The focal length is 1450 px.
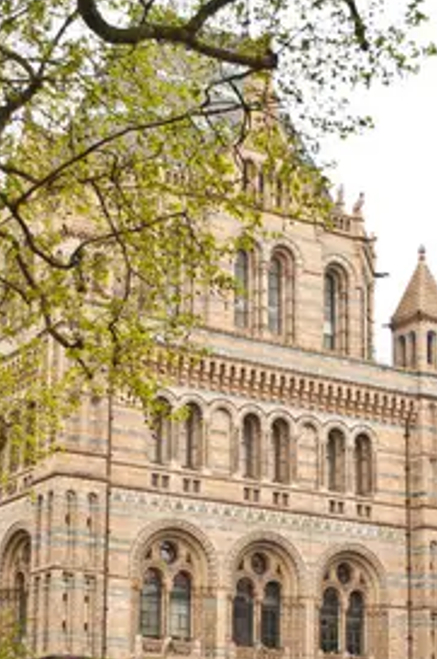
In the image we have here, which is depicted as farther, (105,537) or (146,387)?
(105,537)

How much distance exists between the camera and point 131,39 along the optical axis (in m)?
14.3

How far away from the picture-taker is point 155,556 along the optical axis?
46851mm

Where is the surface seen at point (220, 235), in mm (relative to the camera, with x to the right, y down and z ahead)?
(97, -3313, 52247)

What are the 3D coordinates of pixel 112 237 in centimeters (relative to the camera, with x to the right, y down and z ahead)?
(-145, -125, 2027)

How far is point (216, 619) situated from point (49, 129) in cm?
2946

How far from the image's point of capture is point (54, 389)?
2252 cm

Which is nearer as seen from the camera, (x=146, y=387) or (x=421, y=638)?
(x=146, y=387)

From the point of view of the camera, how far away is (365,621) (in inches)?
2010

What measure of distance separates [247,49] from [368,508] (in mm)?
36777

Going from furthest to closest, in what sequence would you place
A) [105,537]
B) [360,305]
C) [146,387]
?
[360,305] → [105,537] → [146,387]

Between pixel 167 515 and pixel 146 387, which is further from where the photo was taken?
pixel 167 515

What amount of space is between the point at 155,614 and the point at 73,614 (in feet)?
11.6

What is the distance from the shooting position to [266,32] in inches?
648

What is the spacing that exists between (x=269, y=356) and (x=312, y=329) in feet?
8.95

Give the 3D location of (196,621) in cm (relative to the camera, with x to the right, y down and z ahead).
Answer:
(-73, 955, 4708)

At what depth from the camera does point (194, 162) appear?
2010cm

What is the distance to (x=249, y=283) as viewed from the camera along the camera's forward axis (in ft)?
172

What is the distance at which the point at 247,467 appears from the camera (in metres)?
50.1

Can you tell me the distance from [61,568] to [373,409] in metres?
14.5

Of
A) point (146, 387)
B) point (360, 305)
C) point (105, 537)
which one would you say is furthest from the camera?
point (360, 305)

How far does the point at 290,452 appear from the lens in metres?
50.8

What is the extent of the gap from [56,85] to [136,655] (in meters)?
29.8
